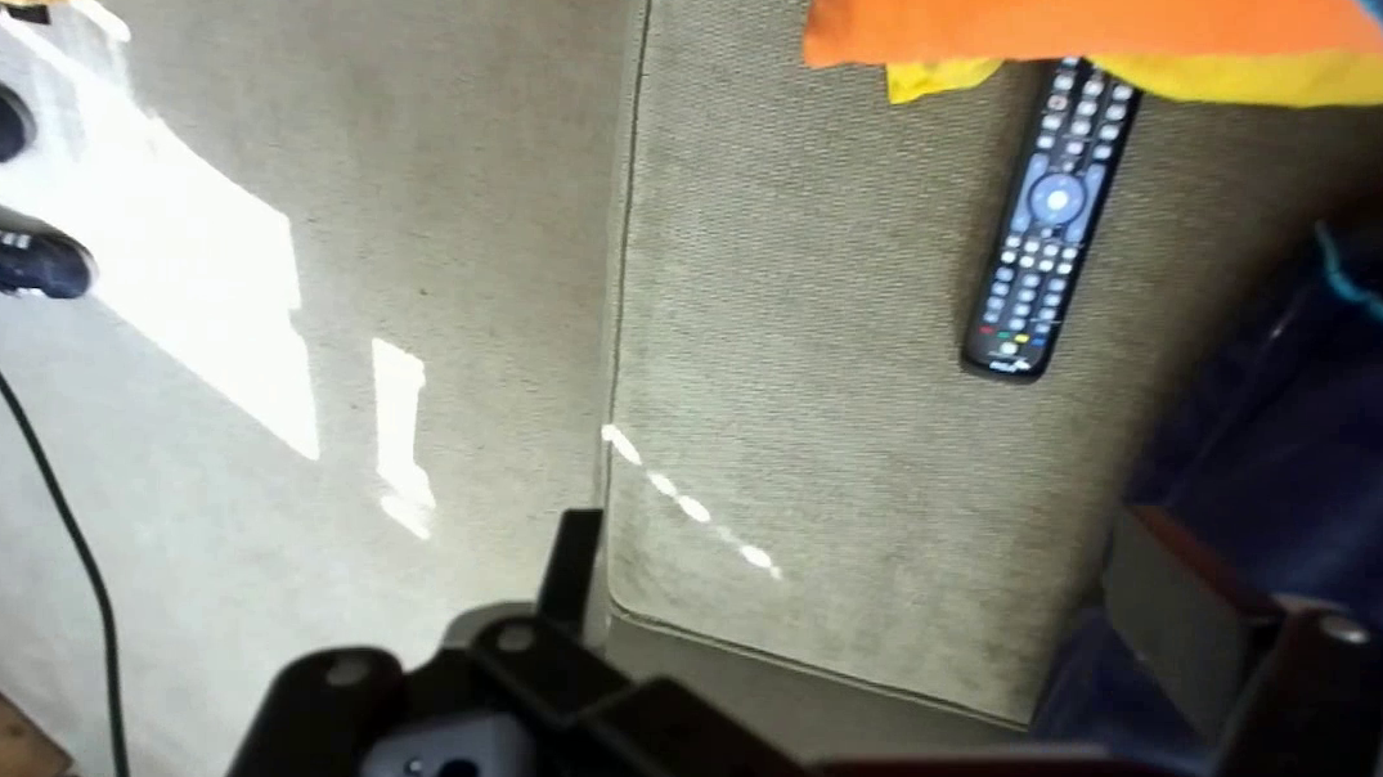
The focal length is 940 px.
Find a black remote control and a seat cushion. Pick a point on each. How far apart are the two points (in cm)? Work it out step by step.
Black remote control: at (1089, 102), depth: about 46.8 cm
Seat cushion: at (861, 504), depth: about 64.3 cm
Gap across the image: about 23.0 cm
Depth gap = 64.3 - 46.8 = 17.5 cm
Distance = sqrt(gap across the image^2 + depth gap^2) = sqrt(23.0^2 + 17.5^2) = 28.9 cm
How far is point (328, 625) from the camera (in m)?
1.715
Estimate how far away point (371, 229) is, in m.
1.205
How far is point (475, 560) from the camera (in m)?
1.479
